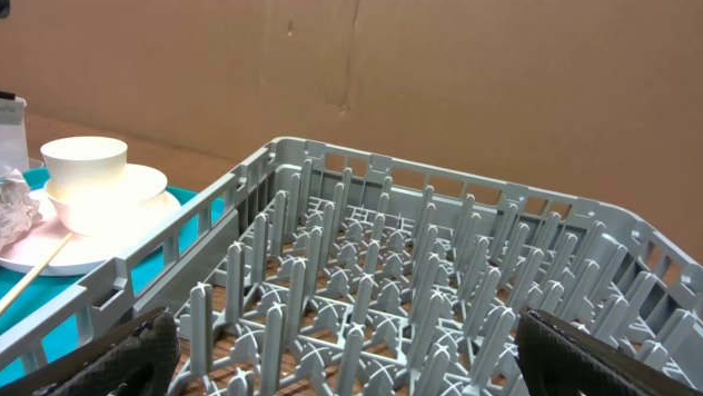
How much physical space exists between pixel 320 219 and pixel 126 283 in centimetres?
24.8

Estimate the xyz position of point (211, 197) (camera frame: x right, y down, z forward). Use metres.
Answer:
(-0.128, -0.001, 0.328)

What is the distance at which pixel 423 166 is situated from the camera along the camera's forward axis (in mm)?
486

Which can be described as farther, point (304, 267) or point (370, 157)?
point (370, 157)

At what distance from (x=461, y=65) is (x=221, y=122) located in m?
0.410

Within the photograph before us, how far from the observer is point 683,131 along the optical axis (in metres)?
0.485

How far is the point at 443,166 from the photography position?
0.574 meters

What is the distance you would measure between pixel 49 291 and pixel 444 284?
38.3 centimetres

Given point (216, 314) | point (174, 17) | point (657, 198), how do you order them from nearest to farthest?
point (216, 314)
point (657, 198)
point (174, 17)

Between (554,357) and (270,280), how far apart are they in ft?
1.028

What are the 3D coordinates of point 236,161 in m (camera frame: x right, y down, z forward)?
(-0.210, -0.066, 0.656)

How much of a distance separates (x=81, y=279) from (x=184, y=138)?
51.2cm

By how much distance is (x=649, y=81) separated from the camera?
474 mm

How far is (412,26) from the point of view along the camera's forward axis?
0.514m

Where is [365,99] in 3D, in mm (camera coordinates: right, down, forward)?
(22, -154, 566)

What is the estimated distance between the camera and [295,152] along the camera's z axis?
0.509 meters

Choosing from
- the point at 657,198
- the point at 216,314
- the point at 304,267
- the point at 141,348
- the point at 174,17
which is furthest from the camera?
the point at 174,17

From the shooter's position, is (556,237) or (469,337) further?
(556,237)

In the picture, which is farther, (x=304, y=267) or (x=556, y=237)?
(x=556, y=237)

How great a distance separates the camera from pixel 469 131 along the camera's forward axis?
1.792ft

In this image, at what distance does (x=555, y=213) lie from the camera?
473 mm

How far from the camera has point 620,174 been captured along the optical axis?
20.47 inches

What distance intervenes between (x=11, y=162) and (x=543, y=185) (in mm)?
748
